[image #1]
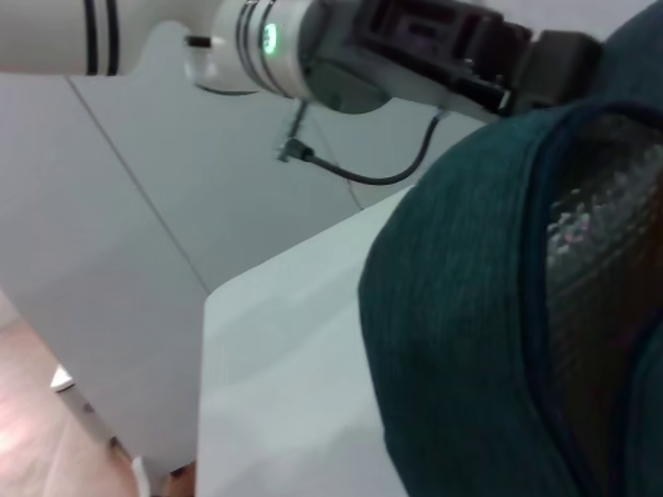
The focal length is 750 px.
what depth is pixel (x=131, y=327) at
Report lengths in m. Roughly 1.64 m.
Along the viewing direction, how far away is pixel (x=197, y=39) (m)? Roughly 0.44 m.
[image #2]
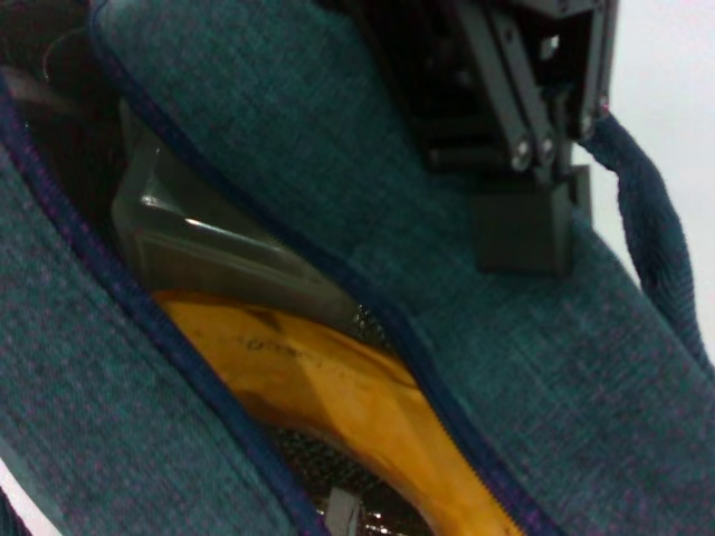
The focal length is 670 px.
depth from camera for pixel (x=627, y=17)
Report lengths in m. Roughly 0.43 m.
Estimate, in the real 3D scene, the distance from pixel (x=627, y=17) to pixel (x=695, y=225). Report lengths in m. Roughly 0.14 m.
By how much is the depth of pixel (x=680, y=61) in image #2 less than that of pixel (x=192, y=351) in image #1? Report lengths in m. 1.26 m.
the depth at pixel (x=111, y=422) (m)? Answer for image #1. Roughly 1.78 m.
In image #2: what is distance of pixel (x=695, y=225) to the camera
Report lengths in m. Roughly 0.40 m.
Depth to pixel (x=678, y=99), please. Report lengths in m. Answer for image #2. Roughly 0.42 m.
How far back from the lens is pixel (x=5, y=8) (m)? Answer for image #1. Roughly 0.40 m.
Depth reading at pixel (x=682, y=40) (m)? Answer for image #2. Roughly 0.43 m.
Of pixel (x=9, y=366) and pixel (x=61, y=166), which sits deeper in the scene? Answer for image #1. Pixel (x=9, y=366).
